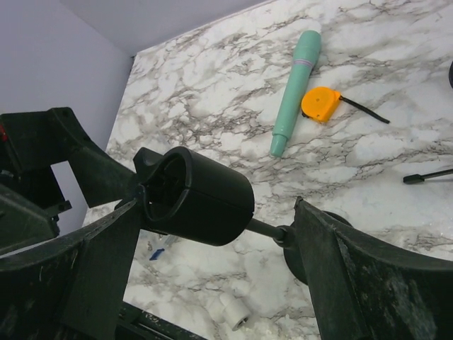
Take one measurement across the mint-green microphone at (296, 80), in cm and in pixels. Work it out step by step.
Physical size ≈ 23.3 cm
Edges: (272, 155), (313, 31)
Size in the image = √((313 − 272)² + (155 − 31)²) = 131 px
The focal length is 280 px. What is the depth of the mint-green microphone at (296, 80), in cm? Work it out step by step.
Depth = focal length × physical size / size in the image = 280 × 23.3 / 131 = 49.8 cm
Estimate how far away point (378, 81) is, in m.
0.437
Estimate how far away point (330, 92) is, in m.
0.455
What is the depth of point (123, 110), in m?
0.836
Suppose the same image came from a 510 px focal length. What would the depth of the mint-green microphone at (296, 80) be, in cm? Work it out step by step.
Depth = focal length × physical size / size in the image = 510 × 23.3 / 131 = 90.7 cm
